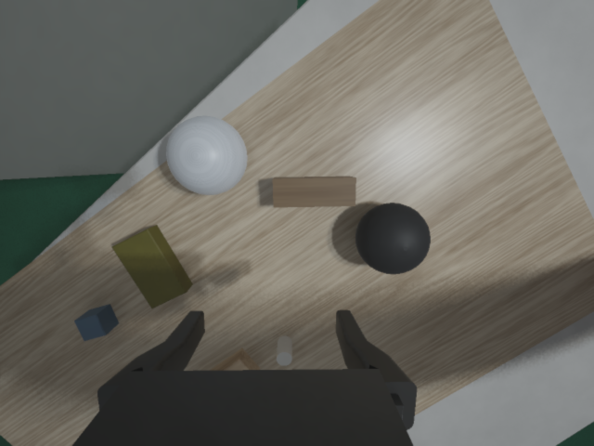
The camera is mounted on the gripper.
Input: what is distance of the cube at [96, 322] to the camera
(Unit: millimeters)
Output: Around 287 millimeters.
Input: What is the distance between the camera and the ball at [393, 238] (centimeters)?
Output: I'd say 23 centimeters.
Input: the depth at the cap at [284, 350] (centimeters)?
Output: It's roughly 30 centimeters from the lens.
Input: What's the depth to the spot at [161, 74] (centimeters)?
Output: It's 69 centimeters away.
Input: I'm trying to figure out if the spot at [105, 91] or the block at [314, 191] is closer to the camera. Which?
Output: The block at [314, 191] is the nearer one.
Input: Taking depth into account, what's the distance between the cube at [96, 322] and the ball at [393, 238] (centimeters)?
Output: Approximately 30 centimeters.
